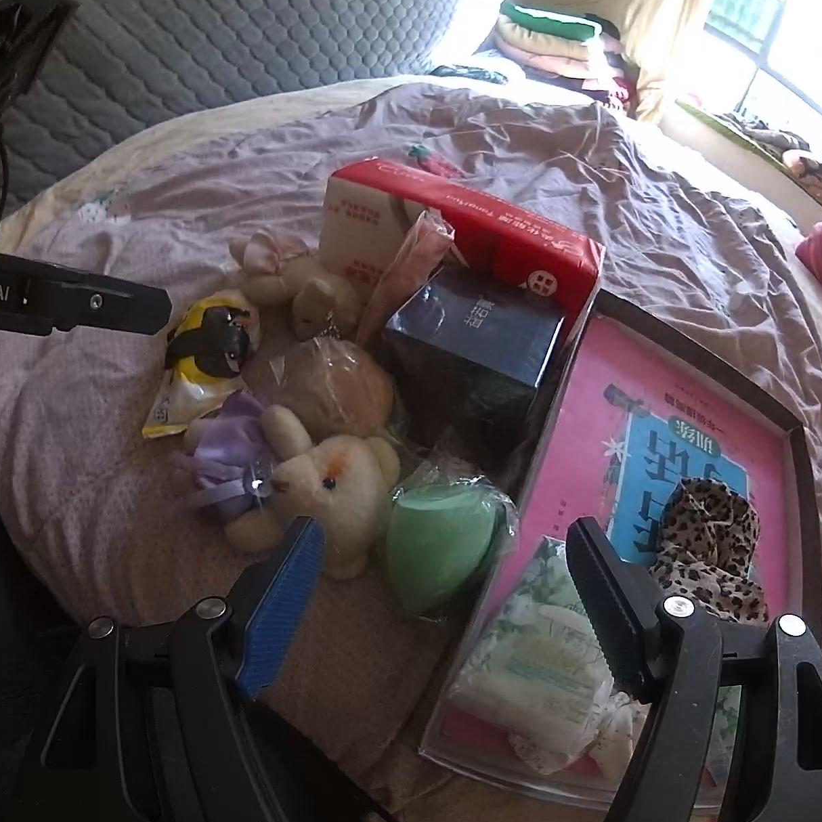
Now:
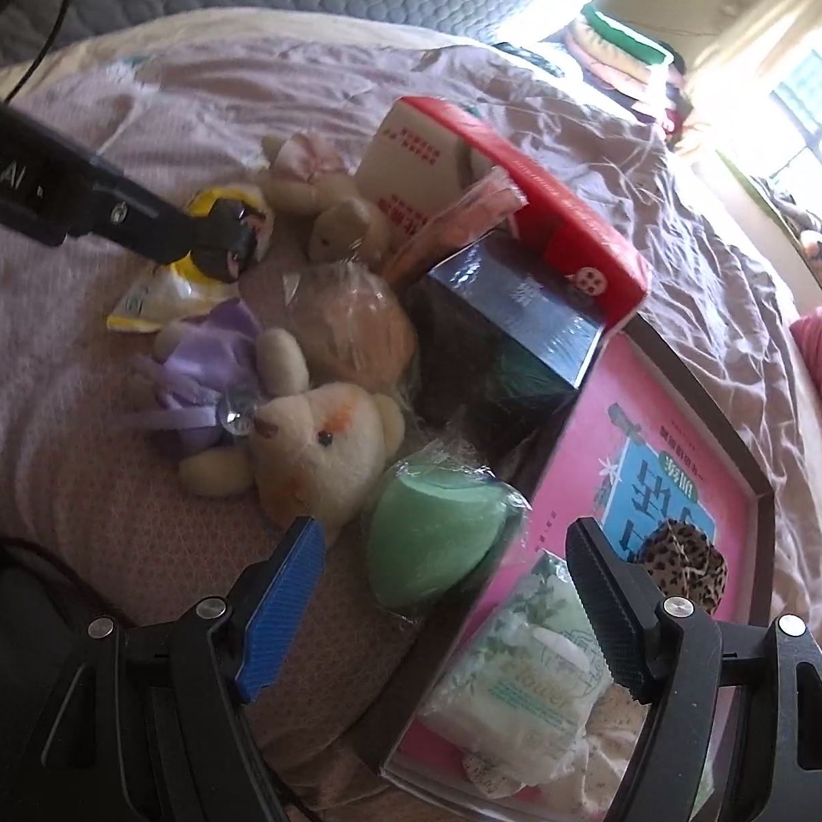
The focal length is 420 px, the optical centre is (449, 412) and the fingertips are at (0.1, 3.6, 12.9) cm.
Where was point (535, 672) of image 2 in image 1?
[545, 644]
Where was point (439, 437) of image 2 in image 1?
[428, 459]
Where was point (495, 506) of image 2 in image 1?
[478, 506]
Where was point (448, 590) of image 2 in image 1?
[458, 588]
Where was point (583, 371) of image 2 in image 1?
[544, 369]
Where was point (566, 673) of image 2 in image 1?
[575, 642]
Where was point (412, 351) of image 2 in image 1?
[392, 394]
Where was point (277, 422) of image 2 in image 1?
[287, 479]
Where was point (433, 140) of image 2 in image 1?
[369, 203]
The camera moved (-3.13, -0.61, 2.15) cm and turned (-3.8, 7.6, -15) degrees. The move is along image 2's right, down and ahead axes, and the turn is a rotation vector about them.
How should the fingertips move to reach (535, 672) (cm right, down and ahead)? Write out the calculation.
Same point in image 1: (545, 644)
Lens distortion: too large to triangulate
Estimated depth ~ 11.2 cm
Right of the camera ~ 2.7 cm
Down from the camera ~ 8.2 cm
Offset = (right, down, depth) - fingertips = (2.7, 8.2, 11.2) - (0.1, 3.6, 12.9) = (2.6, 4.6, -1.7) cm
Would the fingertips close on that exact spot? no
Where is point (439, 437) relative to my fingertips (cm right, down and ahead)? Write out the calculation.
Same point in image 1: (428, 459)
Lens distortion: small
With the camera's turn undone = (428, 459) rotated by (3.8, -7.6, 15) degrees = (364, 417)
Disparity in x = 364 - 439 = -75 px
Pixels from centre = 364 - 449 = -85 px
Depth = (focal length * move right - pixels from centre * move ahead) / disparity = (420 * (-3.13) - (-85) * 2.15) / (-75) = (-1314.6 - (-182.75)) / (-75) = -1131.85 / (-75) = 15.1 cm
Right of the camera = (x - centre x) * depth / focal length = (439 - 449) * 15.1 / 420 = -0.4 cm
Down from the camera = (y - centre y) * depth / focal length = (437 - 412) * 15.1 / 420 = 0.9 cm
Offset = (right, down, depth) - fingertips = (-0.4, 0.9, 15.1) - (0.1, 3.6, 12.9) = (-0.5, -2.7, 2.2) cm
Would the fingertips close on that exact spot? no
